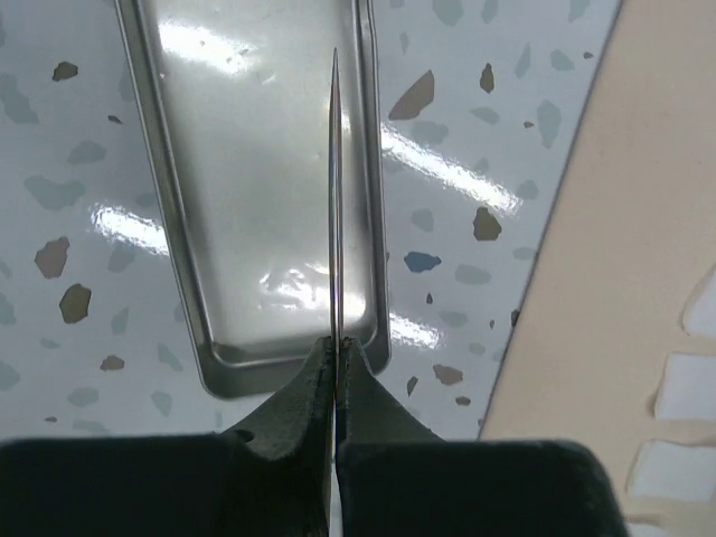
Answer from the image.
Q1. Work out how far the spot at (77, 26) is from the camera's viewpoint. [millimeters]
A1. 166 millimeters

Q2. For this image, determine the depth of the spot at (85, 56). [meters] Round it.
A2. 0.17 meters

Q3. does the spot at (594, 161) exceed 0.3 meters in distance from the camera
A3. No

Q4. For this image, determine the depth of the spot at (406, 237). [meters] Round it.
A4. 0.22 meters

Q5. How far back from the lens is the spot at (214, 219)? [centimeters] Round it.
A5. 20 centimeters

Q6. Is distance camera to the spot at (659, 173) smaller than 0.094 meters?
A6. No

